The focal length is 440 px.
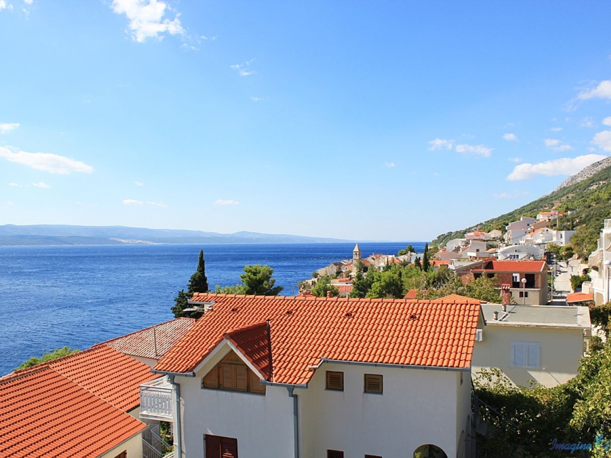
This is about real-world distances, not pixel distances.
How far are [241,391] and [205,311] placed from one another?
14.7ft

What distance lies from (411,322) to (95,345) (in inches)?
616

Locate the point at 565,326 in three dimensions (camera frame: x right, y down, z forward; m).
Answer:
(11.83, 4.45, 19.90)

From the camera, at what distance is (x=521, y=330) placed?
68.2 ft

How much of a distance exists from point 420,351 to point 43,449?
1170cm

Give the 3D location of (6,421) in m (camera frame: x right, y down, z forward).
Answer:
(-9.45, 6.09, 14.02)

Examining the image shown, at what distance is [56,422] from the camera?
48.6 feet

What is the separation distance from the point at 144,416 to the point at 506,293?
23.5 meters

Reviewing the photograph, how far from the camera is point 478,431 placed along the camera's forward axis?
1664 centimetres

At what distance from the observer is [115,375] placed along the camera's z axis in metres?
19.3

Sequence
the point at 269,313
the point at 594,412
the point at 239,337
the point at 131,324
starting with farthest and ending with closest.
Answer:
the point at 131,324, the point at 269,313, the point at 239,337, the point at 594,412

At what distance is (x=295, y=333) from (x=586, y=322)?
1514 centimetres

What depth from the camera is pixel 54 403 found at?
15856 mm

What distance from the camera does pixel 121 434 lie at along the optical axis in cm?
1545

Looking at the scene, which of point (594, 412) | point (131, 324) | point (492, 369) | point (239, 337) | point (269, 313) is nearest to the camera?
point (594, 412)

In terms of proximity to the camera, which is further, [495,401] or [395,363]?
[495,401]

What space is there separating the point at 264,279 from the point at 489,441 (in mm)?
37400

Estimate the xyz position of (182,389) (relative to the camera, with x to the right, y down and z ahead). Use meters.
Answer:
(-3.85, 5.03, 13.83)

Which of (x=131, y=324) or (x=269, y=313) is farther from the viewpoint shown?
(x=131, y=324)

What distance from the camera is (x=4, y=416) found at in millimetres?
14191

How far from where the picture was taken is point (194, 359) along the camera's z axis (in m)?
13.7

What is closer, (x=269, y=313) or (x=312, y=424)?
(x=312, y=424)

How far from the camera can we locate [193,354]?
1394 centimetres
